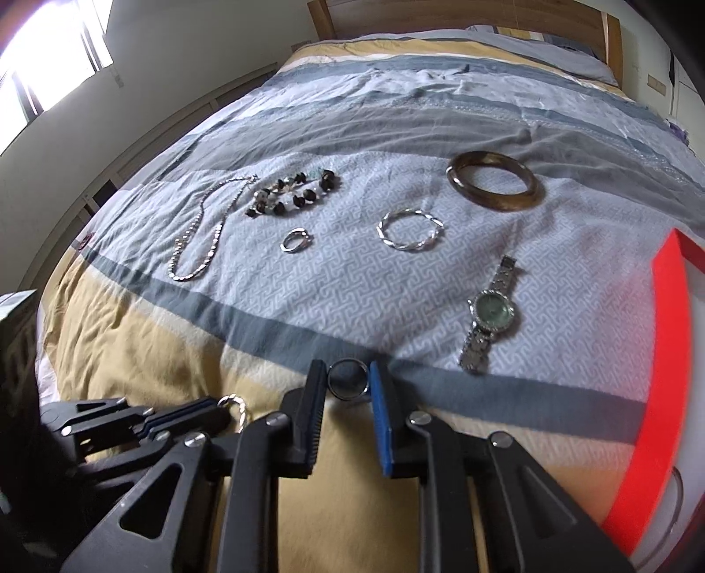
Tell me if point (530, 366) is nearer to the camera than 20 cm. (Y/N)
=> Y
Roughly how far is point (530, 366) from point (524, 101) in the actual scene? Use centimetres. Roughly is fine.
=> 46 cm
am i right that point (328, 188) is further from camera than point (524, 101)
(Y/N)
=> N
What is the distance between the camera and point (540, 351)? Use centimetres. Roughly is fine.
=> 10 cm
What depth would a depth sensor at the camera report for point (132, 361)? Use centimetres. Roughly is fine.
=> 16 cm
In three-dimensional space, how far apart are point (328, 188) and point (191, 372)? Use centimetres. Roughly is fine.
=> 17 cm
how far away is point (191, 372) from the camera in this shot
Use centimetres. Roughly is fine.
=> 14 cm
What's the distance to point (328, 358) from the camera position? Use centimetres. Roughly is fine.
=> 13 cm
